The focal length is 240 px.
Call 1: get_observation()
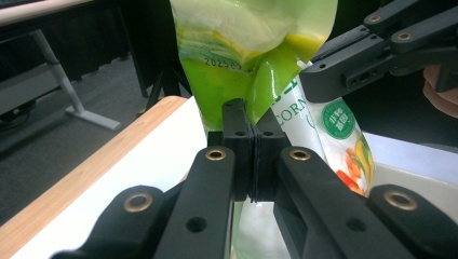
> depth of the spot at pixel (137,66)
1270 millimetres.
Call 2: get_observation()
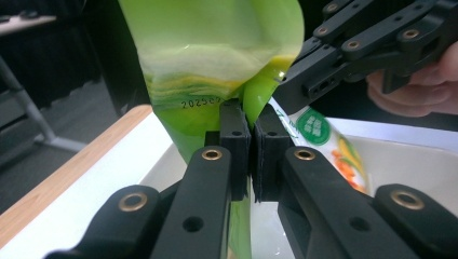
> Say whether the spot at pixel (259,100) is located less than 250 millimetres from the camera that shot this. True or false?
True.
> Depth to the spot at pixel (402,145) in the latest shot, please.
188 millimetres.
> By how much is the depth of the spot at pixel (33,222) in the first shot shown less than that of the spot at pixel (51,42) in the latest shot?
1476 millimetres.
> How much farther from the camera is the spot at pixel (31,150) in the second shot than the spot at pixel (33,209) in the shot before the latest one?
1124 millimetres.
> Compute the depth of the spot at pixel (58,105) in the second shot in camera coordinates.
1915 millimetres.
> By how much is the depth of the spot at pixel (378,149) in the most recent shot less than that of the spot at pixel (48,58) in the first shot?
1137 millimetres.
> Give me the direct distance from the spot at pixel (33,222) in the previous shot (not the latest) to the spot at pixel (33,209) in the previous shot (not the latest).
25 millimetres.
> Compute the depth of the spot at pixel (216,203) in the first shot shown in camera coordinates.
57 millimetres.
